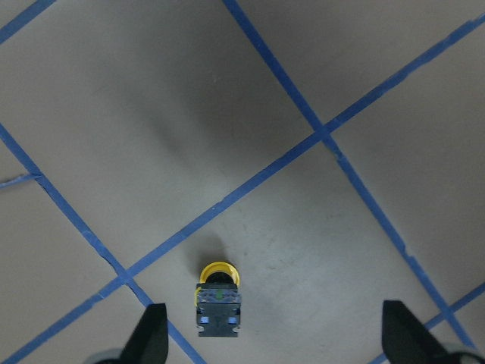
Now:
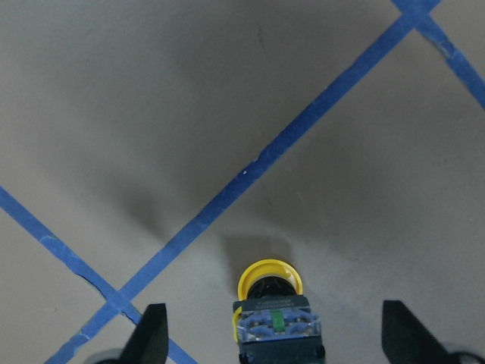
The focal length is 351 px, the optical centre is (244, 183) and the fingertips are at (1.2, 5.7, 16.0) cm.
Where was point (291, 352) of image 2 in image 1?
[223, 310]
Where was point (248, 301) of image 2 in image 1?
[205, 284]
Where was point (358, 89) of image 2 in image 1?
[285, 170]
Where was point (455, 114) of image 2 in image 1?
[339, 191]
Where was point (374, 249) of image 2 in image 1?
[285, 263]
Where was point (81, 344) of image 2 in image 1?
[97, 301]
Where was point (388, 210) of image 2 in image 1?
[295, 241]
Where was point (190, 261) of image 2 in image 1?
[173, 257]
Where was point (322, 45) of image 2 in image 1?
[267, 142]
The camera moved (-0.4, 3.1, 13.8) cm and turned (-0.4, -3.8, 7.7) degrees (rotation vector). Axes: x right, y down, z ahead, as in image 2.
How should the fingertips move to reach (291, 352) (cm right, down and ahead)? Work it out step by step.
In image 1: (223, 310)
Lens distortion: small
Without the rotation = (223, 310) rotated by (0.4, 3.8, -7.7) degrees = (263, 307)
Shift in y = 307 − 352 = -45 px
Pixels from centre = 307 − 183 = 124 px
Depth = (focal length × move down − pixels from centre × move ahead) ÷ shift = (351 × 3.1 − 124 × 13.8) ÷ (-45) = (1088.1 − 1711.2) ÷ (-45) = -623.1 ÷ (-45) = 13.8 cm
Right of the camera = (x − centre x) × depth ÷ focal length = (291 − 244) × 13.8 ÷ 351 = 1.8 cm
Down from the camera = (y − centre y) × depth ÷ focal length = (352 − 183) × 13.8 ÷ 351 = 6.6 cm
From the fingertips = (right, down, depth) − fingertips = (1.8, 6.6, 13.8) − (1.2, 5.7, 16.0) = (0.6, 0.9, -2.2) cm
Would the fingertips close on that exact spot? yes
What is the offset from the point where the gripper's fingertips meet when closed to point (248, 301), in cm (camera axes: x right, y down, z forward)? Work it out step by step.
In image 1: (205, 284)
Lens distortion: small
Without the rotation = (205, 284) rotated by (0.4, 3.8, -7.7) degrees = (242, 284)
Shift in y = 284 − 301 = -17 px
Pixels from centre = 284 − 183 = 101 px
Depth = (focal length × move down − pixels from centre × move ahead) ÷ shift = (351 × 3.1 − 101 × 13.8) ÷ (-17) = (1088.1 − 1393.8) ÷ (-17) = -305.7 ÷ (-17) = 18.0 cm
Right of the camera = (x − centre x) × depth ÷ focal length = (248 − 244) × 18.0 ÷ 351 = 0.2 cm
Down from the camera = (y − centre y) × depth ÷ focal length = (301 − 183) × 18.0 ÷ 351 = 6.1 cm
From the fingertips = (right, down, depth) − fingertips = (0.2, 6.1, 18.0) − (1.2, 5.7, 16.0) = (-1.0, 0.4, 2.0) cm
Would the fingertips close on that exact spot? no
